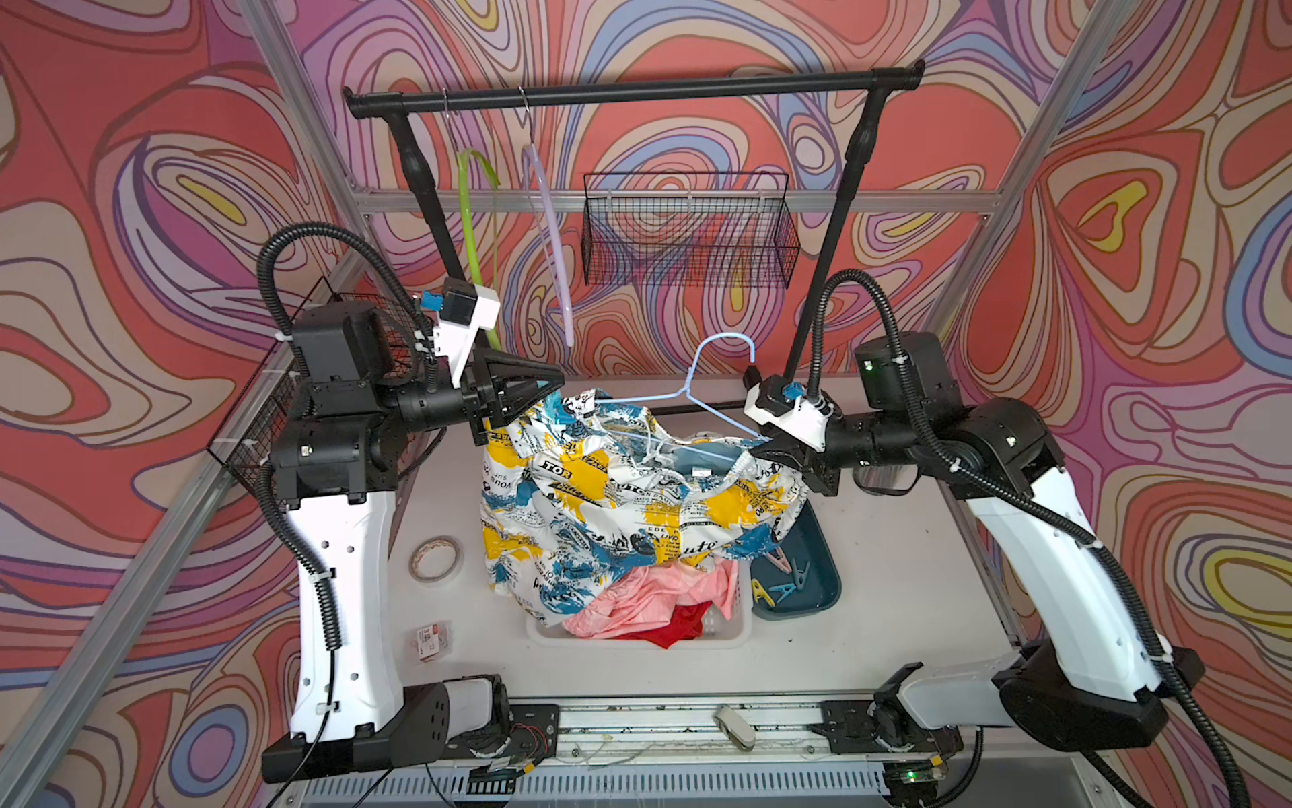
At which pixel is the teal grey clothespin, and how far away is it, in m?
(799, 575), 0.890 m
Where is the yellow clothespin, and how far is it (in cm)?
(758, 592), 87.1 cm
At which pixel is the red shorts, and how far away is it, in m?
(687, 622), 0.774 m
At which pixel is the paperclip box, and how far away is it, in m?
(433, 638), 0.814 m
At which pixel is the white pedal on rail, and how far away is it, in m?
(741, 732), 0.718 m
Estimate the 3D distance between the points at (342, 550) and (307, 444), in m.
0.086
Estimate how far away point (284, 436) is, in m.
0.382
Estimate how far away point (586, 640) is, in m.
0.743
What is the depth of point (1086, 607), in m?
0.377
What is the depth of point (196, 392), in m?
0.597
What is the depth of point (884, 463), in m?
0.487
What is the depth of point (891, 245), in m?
1.004
